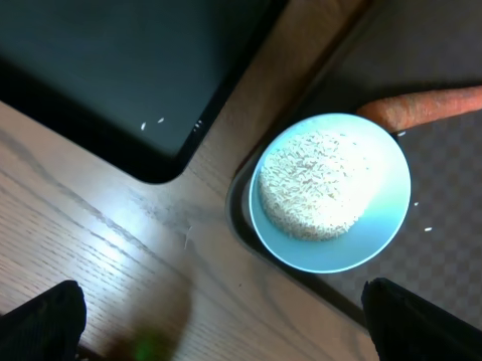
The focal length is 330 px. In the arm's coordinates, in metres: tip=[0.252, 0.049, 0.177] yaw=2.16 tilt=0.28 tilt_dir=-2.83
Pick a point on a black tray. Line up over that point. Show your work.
Black tray: pixel (78, 69)
Spot straight below the gripper: (203, 179)
Error right in the picture ≈ -0.097 m
Error up in the picture ≈ 0.087 m
Picture right, in the arm's axes = (cos(yaw), sin(yaw)) = (cos(2.16), sin(2.16)) = (-0.556, 0.831)
Picture up, in the arm's axes = (-sin(yaw), cos(yaw)) = (-0.831, -0.556)
Move = error right * picture right + error up * picture up = -0.097 * (-0.556, 0.831) + 0.087 * (-0.831, -0.556) = (-0.018, -0.129) m
New position = tip + move = (0.252, 0.049) + (-0.018, -0.129) = (0.234, -0.080) m
Distance to move = sqrt((-0.018)^2 + (-0.129)^2) = 0.130 m
Lined up before moving (within 0.02 m)? 0.130 >= 0.02, so no
